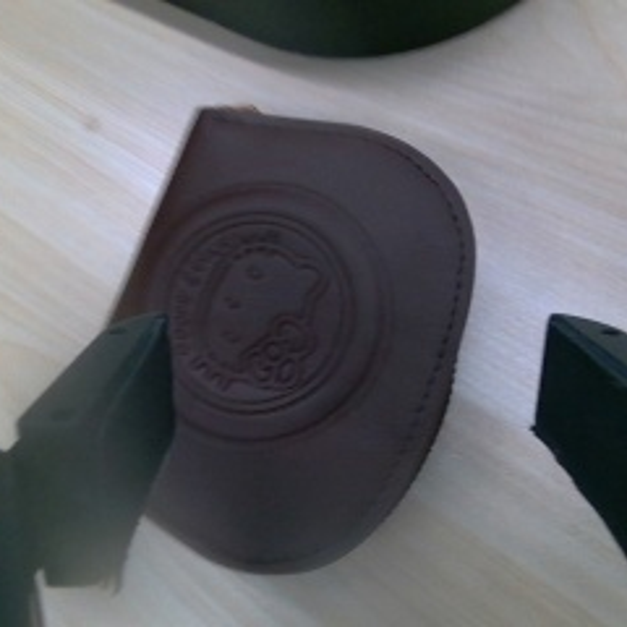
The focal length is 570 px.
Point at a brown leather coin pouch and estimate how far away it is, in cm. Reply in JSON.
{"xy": [304, 267], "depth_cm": 13.5}
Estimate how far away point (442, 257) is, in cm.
12.9
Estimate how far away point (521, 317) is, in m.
0.15
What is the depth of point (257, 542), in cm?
12.8
